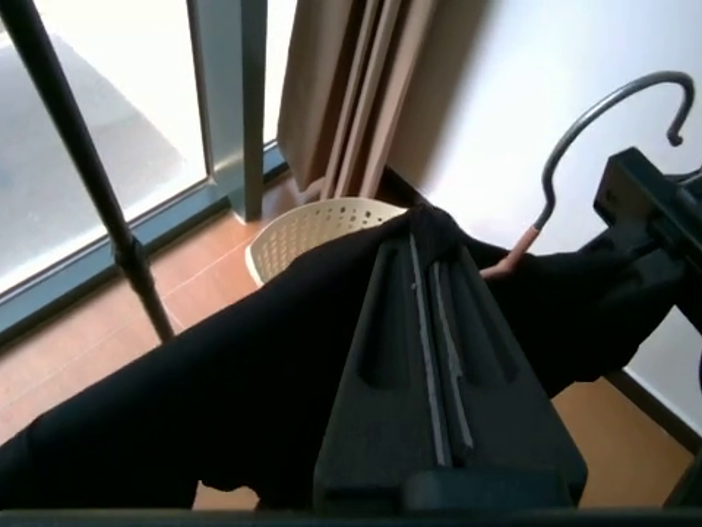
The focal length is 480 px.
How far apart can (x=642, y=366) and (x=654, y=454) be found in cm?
26.1

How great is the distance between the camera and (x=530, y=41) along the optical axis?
1.062 meters

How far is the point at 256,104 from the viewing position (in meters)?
1.177

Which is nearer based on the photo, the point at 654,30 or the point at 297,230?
the point at 654,30

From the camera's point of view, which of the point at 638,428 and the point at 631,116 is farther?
the point at 638,428

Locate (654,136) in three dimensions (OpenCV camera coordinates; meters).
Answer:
(0.658, -0.275, 0.976)

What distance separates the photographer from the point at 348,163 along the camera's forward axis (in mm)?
1405

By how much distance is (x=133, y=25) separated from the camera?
0.978 metres

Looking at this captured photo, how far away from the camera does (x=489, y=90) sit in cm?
121.5

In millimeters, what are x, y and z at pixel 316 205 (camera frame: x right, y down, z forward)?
(-89, -153, 1259)

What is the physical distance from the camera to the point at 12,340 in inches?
50.50

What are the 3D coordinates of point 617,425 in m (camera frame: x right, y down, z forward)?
(0.791, 0.480, 1.341)

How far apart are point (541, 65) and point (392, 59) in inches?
13.81

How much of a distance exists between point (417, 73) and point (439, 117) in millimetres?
140

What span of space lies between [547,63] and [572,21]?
10.6 centimetres

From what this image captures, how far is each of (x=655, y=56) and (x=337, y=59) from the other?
0.679m

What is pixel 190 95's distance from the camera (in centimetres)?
122.8

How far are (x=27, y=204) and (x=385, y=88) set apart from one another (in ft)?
2.929

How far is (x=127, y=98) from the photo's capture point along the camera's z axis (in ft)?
3.634

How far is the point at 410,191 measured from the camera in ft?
5.339
